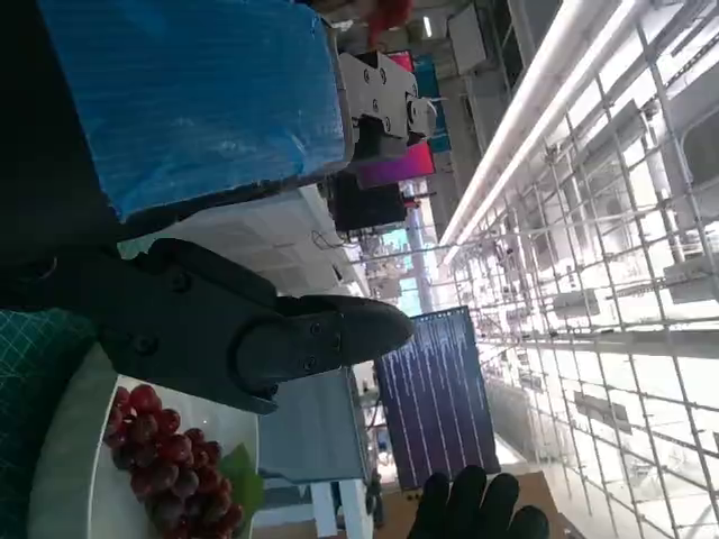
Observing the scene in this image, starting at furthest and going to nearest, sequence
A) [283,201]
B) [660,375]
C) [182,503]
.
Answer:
[660,375] → [283,201] → [182,503]

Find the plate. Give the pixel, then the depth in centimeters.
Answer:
(67, 484), 22.0 centimeters

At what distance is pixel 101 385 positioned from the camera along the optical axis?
25.6 centimetres

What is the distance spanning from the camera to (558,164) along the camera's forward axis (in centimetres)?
419.1

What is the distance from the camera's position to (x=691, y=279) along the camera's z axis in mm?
2893

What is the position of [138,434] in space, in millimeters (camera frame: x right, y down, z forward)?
(-156, 115, 311)

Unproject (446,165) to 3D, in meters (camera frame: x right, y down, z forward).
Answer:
(1.087, -1.312, 5.410)

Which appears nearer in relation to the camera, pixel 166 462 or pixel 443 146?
pixel 166 462

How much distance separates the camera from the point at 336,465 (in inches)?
47.87

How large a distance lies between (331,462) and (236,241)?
1.312 meters

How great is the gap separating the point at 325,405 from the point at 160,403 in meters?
0.946

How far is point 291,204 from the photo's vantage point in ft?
5.887

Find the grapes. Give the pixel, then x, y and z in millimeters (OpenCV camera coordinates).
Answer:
(170, 460), at (-135, 135, 314)

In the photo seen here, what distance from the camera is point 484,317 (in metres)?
5.522

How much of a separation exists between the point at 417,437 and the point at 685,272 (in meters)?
2.480

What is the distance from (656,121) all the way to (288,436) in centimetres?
316.7

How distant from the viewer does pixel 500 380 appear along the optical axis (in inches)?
218.19

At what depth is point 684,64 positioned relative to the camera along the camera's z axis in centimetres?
271.8

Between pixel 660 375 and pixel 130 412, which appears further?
pixel 660 375
